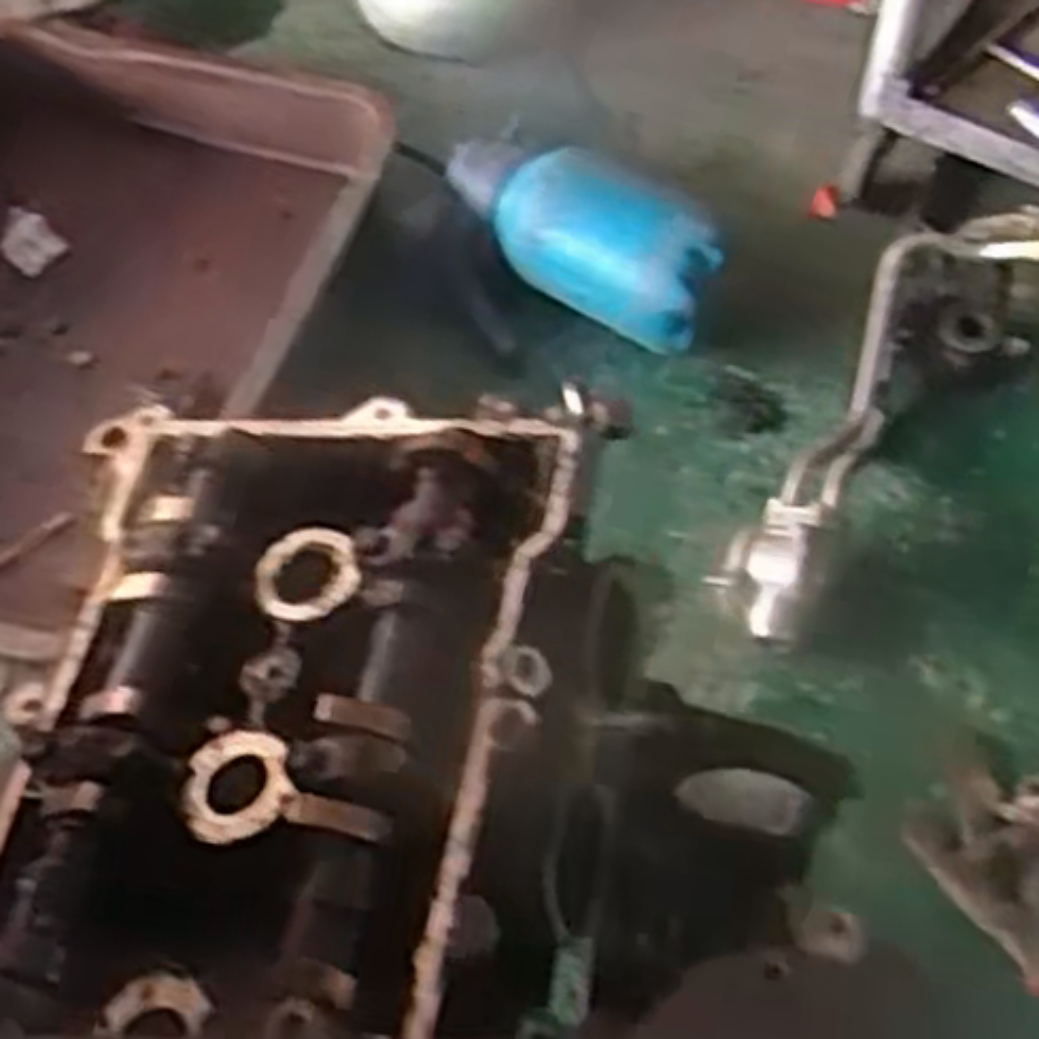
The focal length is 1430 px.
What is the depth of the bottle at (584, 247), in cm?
127.3
